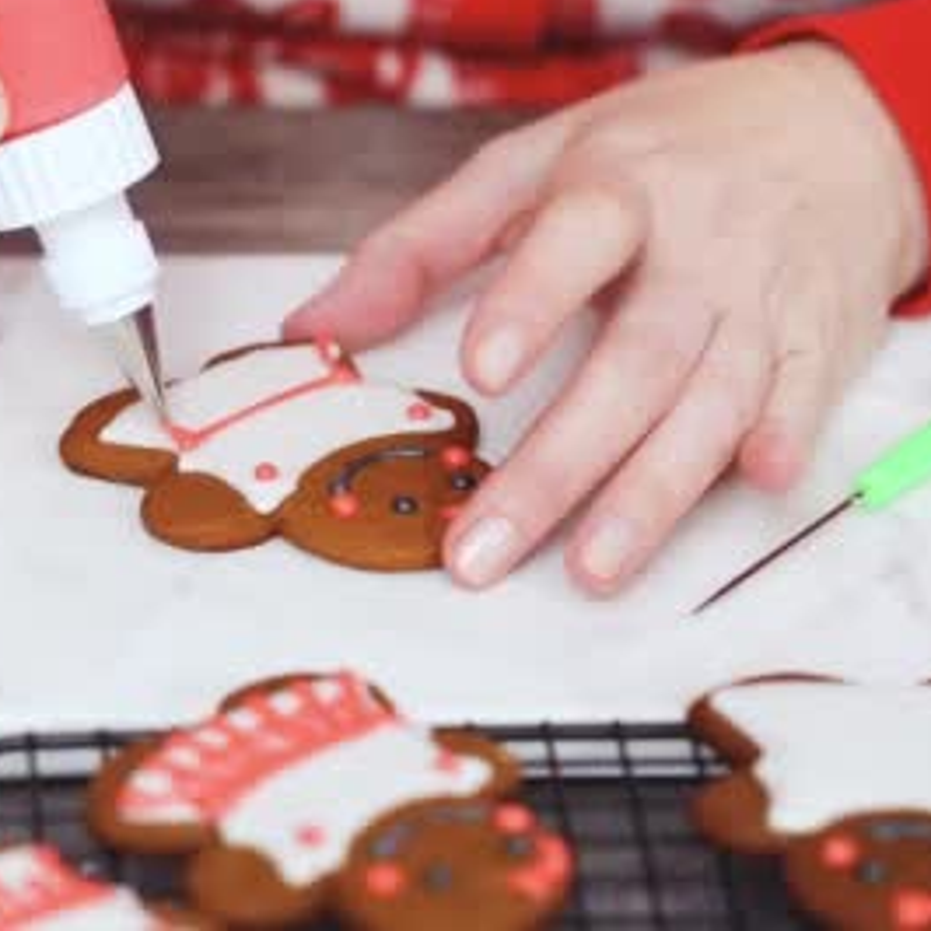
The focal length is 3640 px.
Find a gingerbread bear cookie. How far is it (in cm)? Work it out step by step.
Location: (288, 460)
Opposite edges: (64, 439), (484, 474)
Apparent size = √((484 - 64)² + (474 - 439)²) = 421 px
Real size ≈ 8.6 cm
Distance = focal length · real size / apparent size = 3640 · 8.6 / 421 = 74.4 cm
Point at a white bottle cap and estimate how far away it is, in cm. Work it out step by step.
Location: (78, 204)
Opposite edges: (47, 127), (124, 313)
Apparent size = √((124 - 47)² + (313 - 127)²) = 201 px
Real size ≈ 3.8 cm
Distance = focal length · real size / apparent size = 3640 · 3.8 / 201 = 68.8 cm
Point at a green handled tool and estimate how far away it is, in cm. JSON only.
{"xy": [925, 453], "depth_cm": 74.6}
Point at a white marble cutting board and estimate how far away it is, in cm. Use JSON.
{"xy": [43, 582], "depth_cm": 71.1}
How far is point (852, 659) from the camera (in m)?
0.70
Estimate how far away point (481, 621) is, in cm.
70.4
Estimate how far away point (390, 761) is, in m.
0.65
